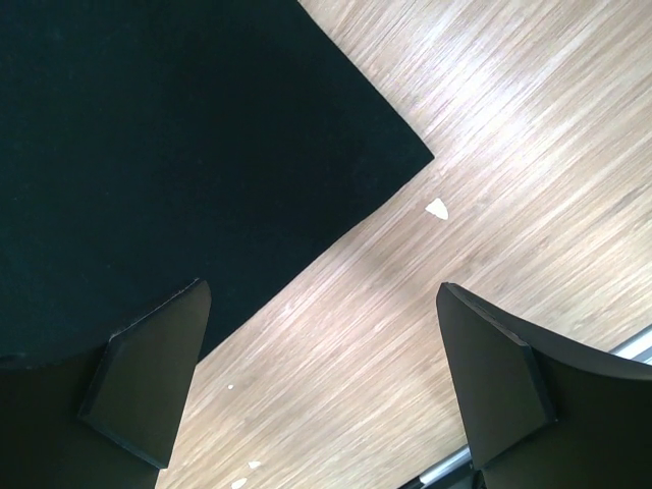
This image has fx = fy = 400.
Question: Moving the black cloth at 186,140 away from the photo's centre by pushing: which side is the pusher on, left or right?
A: right B: left
Answer: A: right

Question: With the gripper at the image centre, which of its sides is less likely to bump the black cloth at 186,140, right or left?
A: right B: left
Answer: A: right

